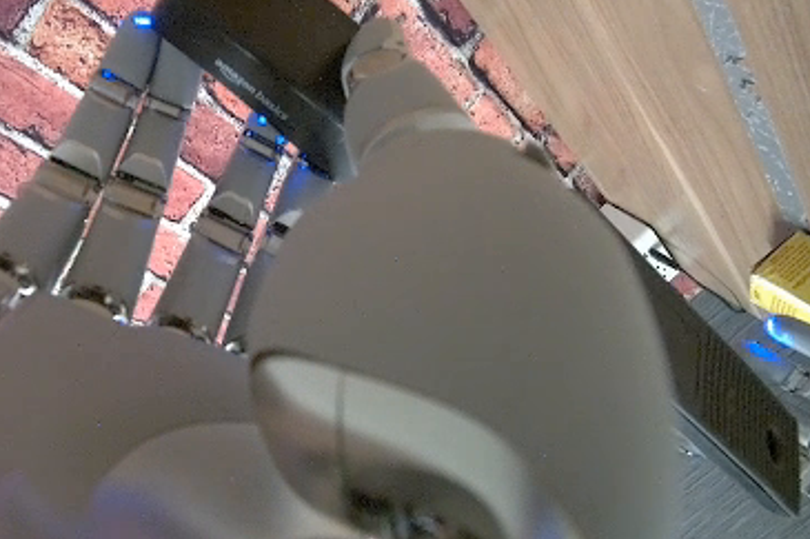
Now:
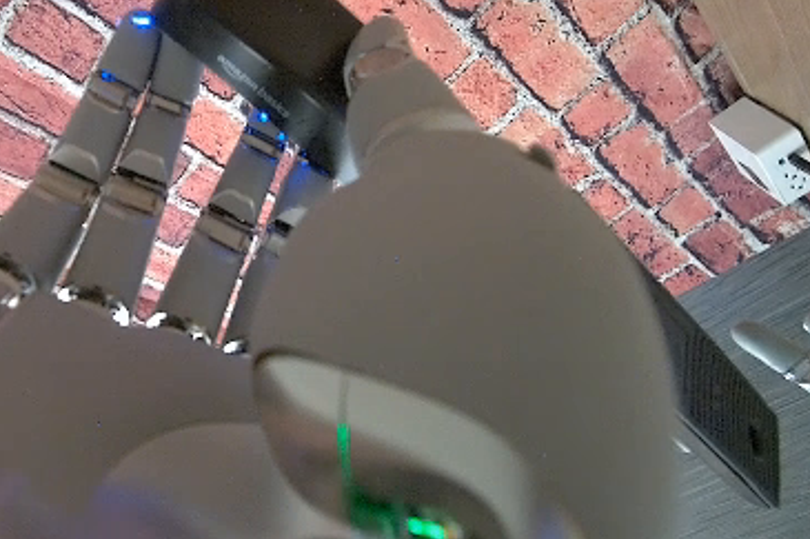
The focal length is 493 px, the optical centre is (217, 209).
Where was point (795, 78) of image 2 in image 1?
[639, 189]
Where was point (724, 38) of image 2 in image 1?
[582, 157]
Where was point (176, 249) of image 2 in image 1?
hidden
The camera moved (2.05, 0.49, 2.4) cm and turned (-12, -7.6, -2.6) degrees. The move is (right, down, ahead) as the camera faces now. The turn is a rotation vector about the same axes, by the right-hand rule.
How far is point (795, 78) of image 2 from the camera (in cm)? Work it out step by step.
Match in image 1: (639, 189)
Lens distortion: small, but non-square pixels can throw off triangulation
Depth by eye ≈ 49.3 cm
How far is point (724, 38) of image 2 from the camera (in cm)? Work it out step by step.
Match in image 1: (582, 157)
Lens distortion: small, but non-square pixels can throw off triangulation
Depth by eye ≈ 54.4 cm
